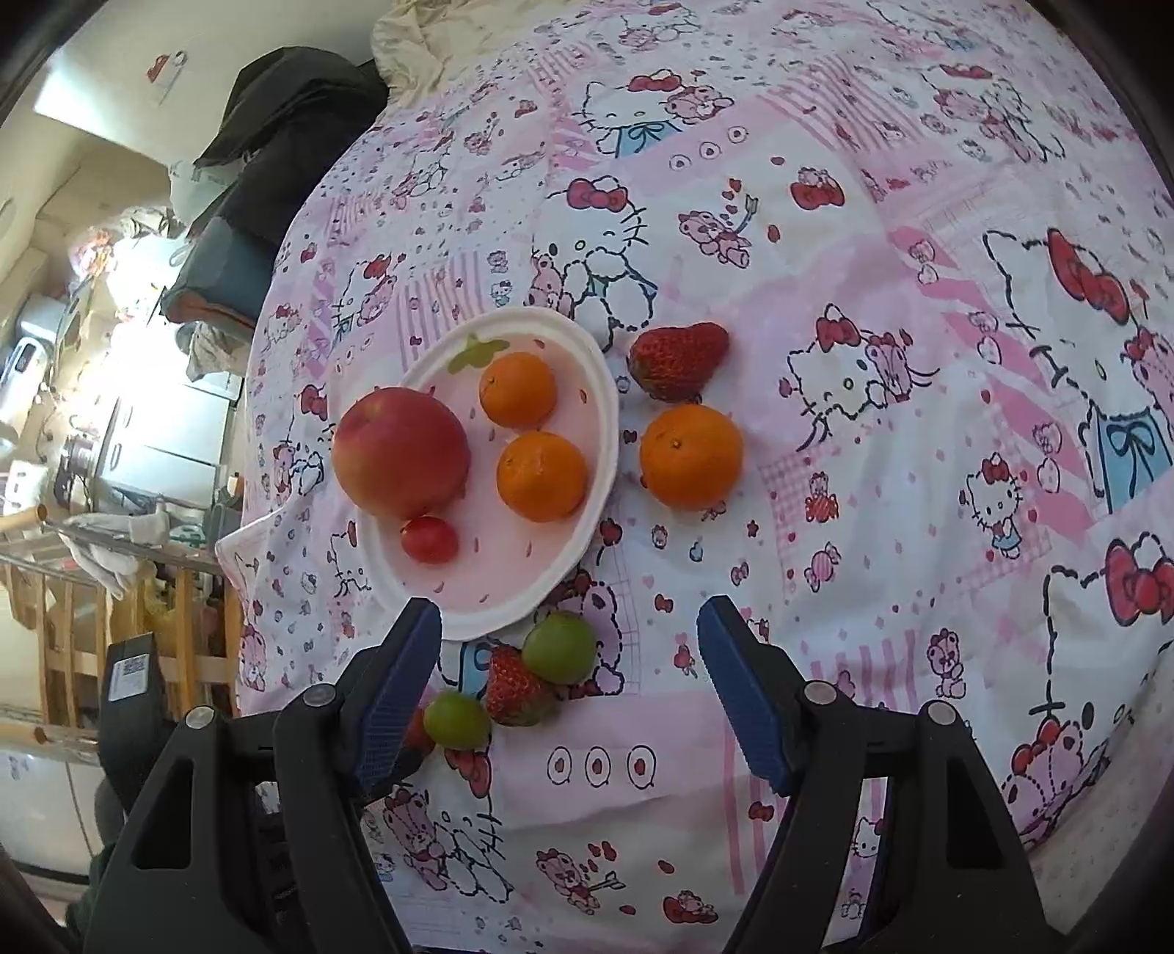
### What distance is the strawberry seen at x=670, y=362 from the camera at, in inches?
About 7.3 inches.

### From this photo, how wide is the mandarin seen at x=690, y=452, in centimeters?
4.1 centimeters

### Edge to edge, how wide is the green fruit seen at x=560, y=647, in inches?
Looks like 1.2 inches.

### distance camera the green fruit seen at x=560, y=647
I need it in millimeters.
I'd estimate 182 millimeters.

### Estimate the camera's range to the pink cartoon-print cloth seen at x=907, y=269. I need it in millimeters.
The camera is 146 millimeters from the pink cartoon-print cloth seen at x=907, y=269.

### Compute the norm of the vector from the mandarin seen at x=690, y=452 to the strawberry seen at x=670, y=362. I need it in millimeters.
I'd say 45 millimeters.

